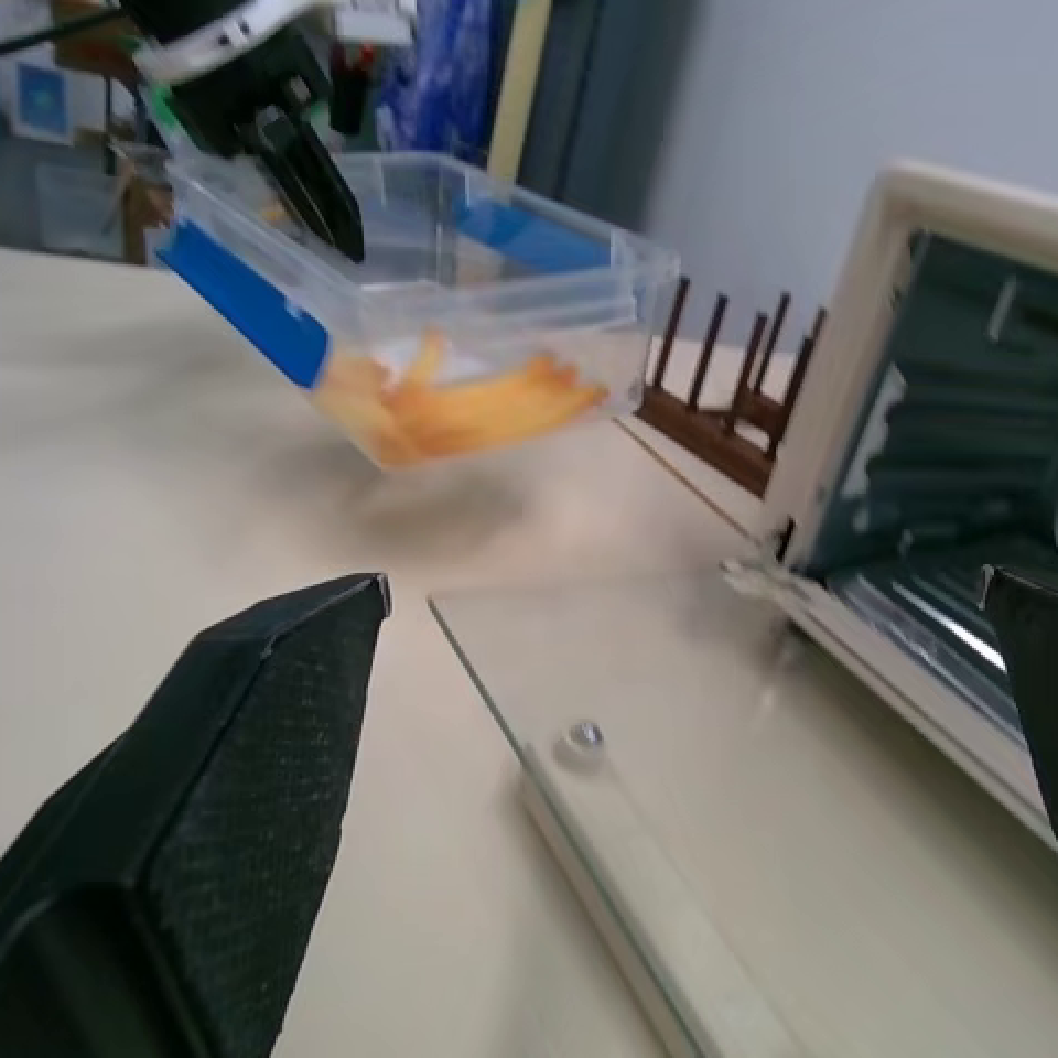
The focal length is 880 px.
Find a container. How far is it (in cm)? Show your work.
Pixel: (543, 336)
Opposite edges: (221, 311), (655, 311)
Apparent size = 655 − 221 = 434 px
Physical size ≈ 16.7 cm
Distance = focal length × physical size / apparent size = 880 × 16.7 / 434 = 33.9 cm
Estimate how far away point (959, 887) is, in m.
0.25
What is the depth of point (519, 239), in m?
0.42
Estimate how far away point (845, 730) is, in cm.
30.6
